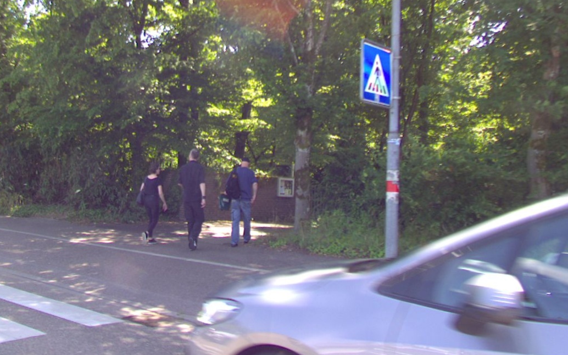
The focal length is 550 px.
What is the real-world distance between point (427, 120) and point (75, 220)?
1681 centimetres

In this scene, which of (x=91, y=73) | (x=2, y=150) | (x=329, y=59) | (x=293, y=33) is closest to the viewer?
(x=293, y=33)

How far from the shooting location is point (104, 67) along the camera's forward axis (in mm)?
12966

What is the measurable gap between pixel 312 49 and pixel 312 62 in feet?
0.92

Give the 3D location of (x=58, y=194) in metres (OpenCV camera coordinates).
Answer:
(-7.34, 0.56, 17.02)

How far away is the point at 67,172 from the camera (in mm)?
16756

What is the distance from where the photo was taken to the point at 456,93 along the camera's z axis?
968 centimetres

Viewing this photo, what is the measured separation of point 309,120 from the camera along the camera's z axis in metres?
11.6

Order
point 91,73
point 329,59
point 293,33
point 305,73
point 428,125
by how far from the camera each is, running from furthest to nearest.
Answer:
point 428,125 → point 91,73 → point 329,59 → point 293,33 → point 305,73

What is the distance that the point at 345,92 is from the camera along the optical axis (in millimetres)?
11646

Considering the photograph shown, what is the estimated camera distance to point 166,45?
15.2m

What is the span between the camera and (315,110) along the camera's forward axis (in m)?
11.4

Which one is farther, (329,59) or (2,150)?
(2,150)

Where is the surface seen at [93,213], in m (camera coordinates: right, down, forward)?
(-5.30, 0.99, 14.73)

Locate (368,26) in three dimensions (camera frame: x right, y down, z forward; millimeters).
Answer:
(1732, -3101, 11904)

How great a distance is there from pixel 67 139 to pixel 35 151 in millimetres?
3279

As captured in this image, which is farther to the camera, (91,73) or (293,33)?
(91,73)

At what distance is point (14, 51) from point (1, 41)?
10.3ft

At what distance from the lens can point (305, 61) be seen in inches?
454

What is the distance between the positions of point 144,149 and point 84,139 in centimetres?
184

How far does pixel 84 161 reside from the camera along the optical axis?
49.9 ft

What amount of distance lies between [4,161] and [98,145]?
3217 millimetres

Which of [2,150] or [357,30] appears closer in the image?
[357,30]
